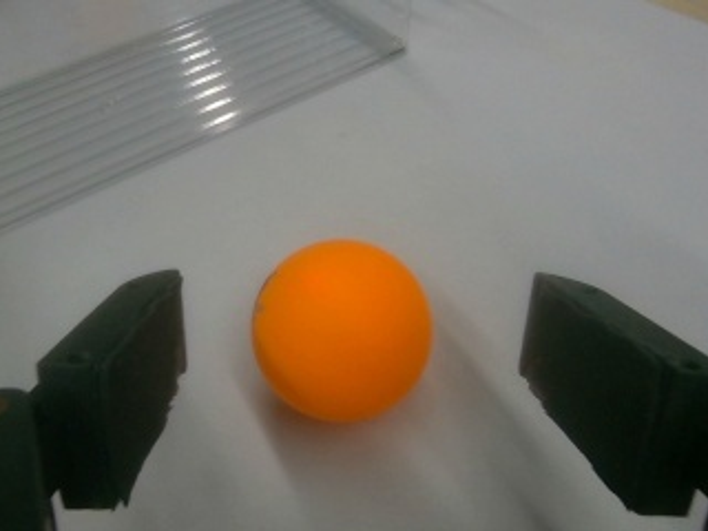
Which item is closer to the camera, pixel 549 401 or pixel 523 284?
pixel 549 401

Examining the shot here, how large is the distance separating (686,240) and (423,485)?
0.362 feet

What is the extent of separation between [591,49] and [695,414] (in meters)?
0.194

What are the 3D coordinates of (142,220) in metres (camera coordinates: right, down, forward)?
(-0.073, -0.016, 0.160)

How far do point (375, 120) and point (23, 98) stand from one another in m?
0.158

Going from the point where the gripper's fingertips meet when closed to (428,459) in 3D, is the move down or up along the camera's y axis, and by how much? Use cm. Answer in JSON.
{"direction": "down", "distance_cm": 3.9}

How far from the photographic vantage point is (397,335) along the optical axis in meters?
0.100

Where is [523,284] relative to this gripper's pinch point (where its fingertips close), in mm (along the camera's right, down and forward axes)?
(51, -1, 32)

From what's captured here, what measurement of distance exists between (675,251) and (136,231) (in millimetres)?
170

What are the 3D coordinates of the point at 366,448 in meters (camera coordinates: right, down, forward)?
(0.003, 0.044, 0.117)

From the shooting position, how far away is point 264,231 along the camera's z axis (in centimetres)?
15.7

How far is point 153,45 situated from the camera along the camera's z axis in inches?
8.84

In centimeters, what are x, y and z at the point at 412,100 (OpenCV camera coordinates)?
(2.3, -6.6, 19.6)

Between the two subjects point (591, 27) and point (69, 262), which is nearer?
point (69, 262)

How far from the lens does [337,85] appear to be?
204 millimetres

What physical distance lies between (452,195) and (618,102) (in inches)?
3.26

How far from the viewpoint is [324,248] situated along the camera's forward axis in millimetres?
106

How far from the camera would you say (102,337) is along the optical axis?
66mm

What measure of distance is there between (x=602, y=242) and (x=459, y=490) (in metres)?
0.088

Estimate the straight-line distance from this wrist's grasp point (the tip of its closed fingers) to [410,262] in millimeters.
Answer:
42

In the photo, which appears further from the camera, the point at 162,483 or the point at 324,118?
the point at 324,118

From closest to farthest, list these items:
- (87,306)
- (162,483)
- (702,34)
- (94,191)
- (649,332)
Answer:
(649,332)
(162,483)
(87,306)
(94,191)
(702,34)

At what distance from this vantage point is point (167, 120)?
19.1cm

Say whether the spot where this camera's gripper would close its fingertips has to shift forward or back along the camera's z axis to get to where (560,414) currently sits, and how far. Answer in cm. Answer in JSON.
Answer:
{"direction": "back", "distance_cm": 2.5}

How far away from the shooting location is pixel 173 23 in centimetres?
23.5

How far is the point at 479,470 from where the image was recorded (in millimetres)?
115

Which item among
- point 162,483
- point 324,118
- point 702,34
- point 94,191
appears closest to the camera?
point 162,483
